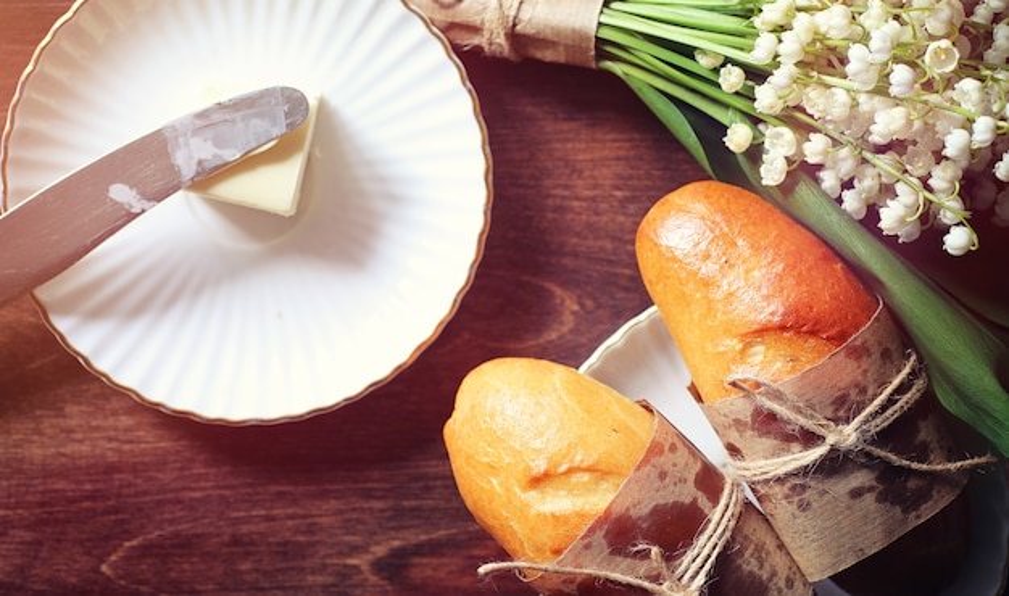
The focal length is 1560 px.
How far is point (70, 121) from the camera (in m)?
0.552
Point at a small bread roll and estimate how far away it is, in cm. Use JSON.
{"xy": [745, 287], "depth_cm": 51.3}
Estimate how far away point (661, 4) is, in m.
0.526
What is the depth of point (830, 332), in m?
0.516
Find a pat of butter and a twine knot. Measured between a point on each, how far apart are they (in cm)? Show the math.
Pat of butter: pixel (266, 173), depth ≈ 53.4 cm
Twine knot: pixel (842, 432), depth ≈ 51.1 cm
Difference across the image ≈ 21.1 cm
Depth difference = 53.4 − 51.1 = 2.3 cm
Straight-line distance = √(difference across the image² + depth difference²) = √(21.1² + 2.3²) = 21.2 cm
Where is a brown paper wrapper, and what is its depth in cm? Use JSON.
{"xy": [845, 482], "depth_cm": 52.1}
